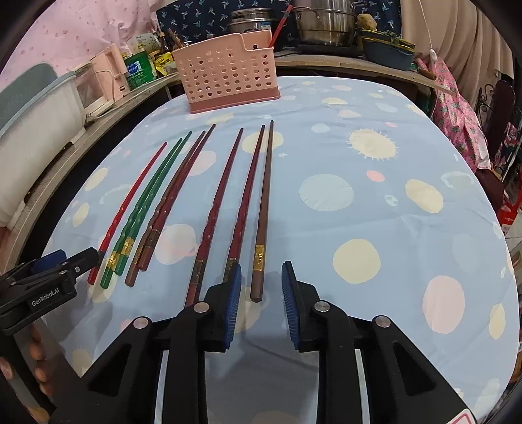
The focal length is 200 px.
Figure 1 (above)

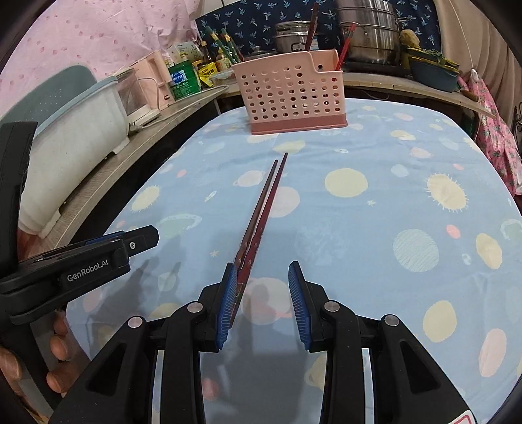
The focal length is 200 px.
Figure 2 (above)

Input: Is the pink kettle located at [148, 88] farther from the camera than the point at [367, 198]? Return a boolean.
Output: True
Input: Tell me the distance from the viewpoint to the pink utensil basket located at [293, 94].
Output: Approximately 29.1 centimeters.
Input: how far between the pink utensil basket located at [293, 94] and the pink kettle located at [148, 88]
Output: Approximately 59.4 centimeters.
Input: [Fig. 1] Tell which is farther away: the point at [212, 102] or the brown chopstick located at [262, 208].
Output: The point at [212, 102].
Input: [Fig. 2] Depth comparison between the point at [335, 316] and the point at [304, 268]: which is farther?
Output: The point at [304, 268].
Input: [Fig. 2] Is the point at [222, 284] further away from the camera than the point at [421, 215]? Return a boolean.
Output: False
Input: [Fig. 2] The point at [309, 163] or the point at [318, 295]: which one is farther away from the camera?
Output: The point at [309, 163].
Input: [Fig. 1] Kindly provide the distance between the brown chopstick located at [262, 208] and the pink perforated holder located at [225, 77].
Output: Approximately 29.2 centimeters.
